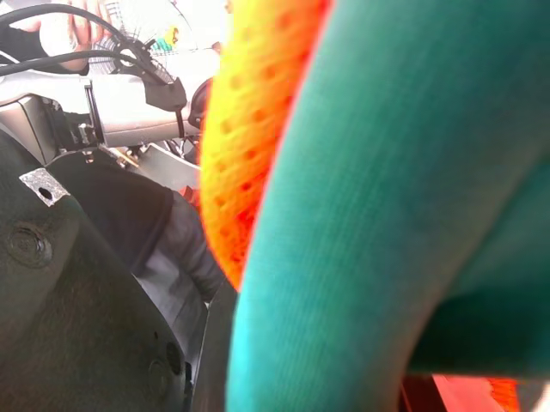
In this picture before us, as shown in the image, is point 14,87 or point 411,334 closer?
point 411,334

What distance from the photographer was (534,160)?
0.052 m

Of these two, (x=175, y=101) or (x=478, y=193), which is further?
(x=175, y=101)

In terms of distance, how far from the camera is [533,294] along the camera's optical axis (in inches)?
2.45

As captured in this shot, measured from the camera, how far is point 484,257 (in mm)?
61

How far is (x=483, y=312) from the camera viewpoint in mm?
65

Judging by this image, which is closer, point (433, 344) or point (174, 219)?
point (433, 344)

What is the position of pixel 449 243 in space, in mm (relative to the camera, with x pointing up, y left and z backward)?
(-6, -29, -56)

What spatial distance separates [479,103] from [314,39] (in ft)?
0.107

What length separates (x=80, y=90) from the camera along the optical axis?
30.0cm

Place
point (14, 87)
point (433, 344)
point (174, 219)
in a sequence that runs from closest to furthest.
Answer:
point (433, 344), point (14, 87), point (174, 219)

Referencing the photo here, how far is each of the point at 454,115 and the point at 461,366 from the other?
51mm

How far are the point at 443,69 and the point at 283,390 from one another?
5.8 centimetres

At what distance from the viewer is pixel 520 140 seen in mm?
49

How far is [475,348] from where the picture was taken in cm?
6.7

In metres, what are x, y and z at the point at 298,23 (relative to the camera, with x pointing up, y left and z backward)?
(0.035, -0.005, -0.064)

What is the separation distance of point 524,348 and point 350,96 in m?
0.059

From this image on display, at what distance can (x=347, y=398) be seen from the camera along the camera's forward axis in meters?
0.060

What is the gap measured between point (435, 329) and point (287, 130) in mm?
49

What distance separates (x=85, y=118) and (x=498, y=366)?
0.340m

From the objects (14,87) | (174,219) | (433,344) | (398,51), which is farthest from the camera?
(174,219)

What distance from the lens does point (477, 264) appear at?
0.062 meters

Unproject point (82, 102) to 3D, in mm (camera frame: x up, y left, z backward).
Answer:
(93, 169, -302)
